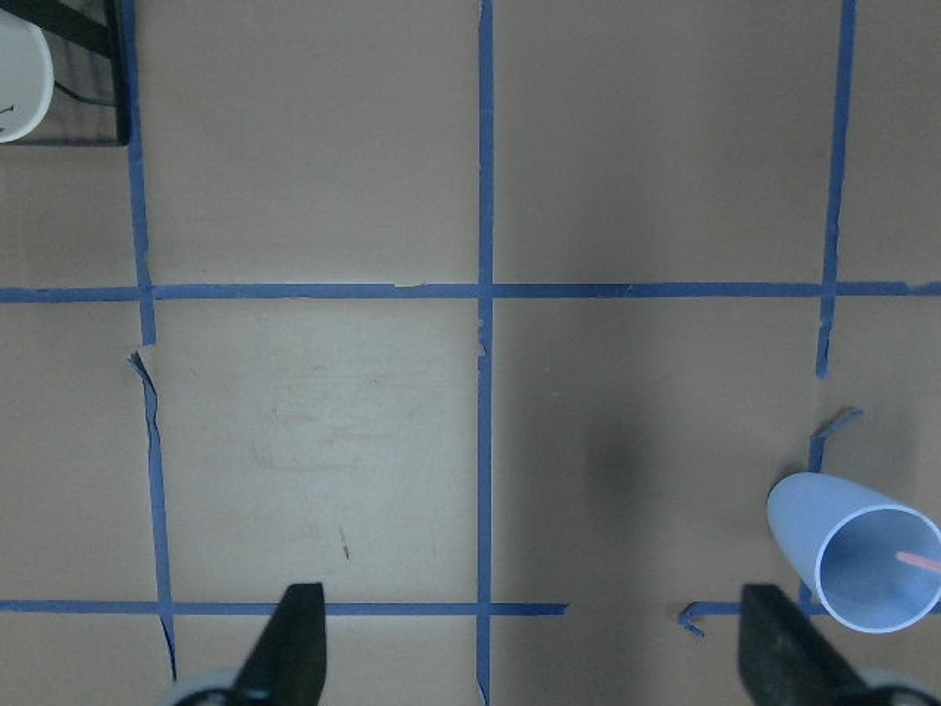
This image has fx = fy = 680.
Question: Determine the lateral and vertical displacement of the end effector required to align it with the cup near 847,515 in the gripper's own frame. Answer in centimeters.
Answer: 20.2 cm right, 6.1 cm down.

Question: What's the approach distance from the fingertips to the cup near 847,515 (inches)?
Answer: 9.1 in.

